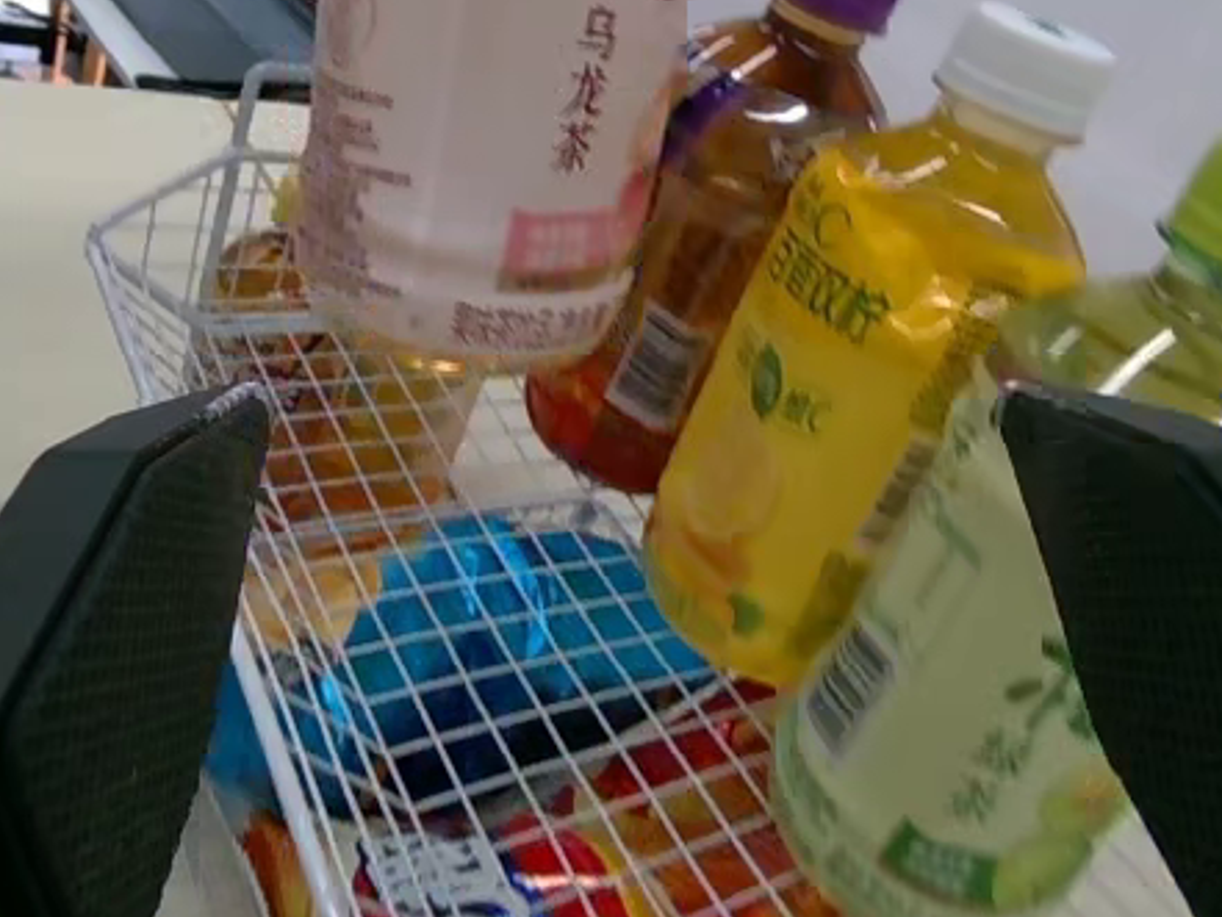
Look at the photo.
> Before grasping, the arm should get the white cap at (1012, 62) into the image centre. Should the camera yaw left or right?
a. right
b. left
a. right
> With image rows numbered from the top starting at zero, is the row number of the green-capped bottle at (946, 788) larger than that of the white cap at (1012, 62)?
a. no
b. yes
b. yes
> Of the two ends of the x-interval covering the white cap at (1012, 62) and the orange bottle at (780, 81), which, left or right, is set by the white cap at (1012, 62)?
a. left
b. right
b. right
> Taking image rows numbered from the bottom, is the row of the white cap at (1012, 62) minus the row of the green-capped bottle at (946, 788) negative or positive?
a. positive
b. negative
a. positive
